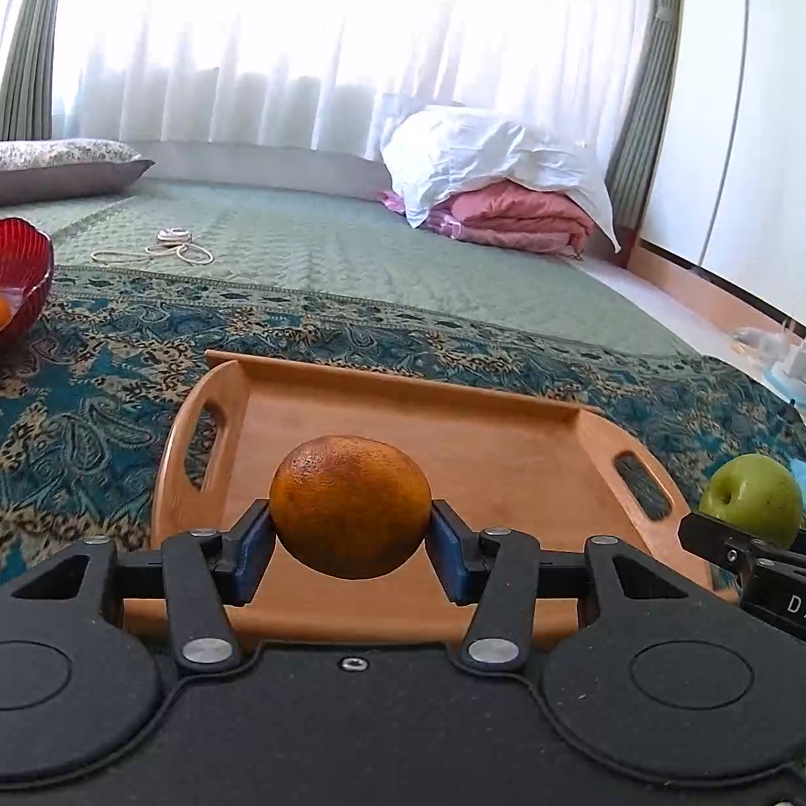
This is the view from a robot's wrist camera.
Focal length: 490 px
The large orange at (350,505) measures 4.5 cm across.
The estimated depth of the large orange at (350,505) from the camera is 12.5 cm.
